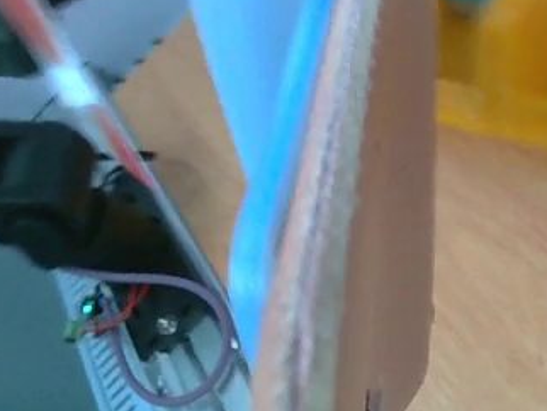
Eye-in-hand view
Calculate the distance from the spot at pixel 469,160 to the spot at pixel 90,22. Answer in millimeters. 498
Hey, which is nearer the camera, the spot at pixel 469,160 or the spot at pixel 77,50? spot at pixel 469,160
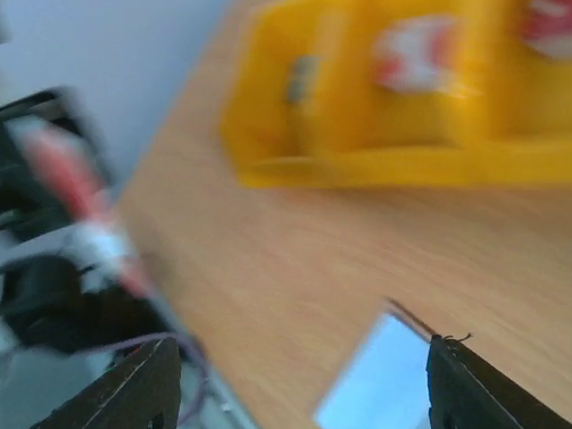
Calculate the distance from the spot at pixel 392,263 to the spot at pixel 104,125. Answer in millimeters. 565
Hey, which is nearer the camera, the spot at pixel 104,125 or the spot at pixel 23,176? spot at pixel 23,176
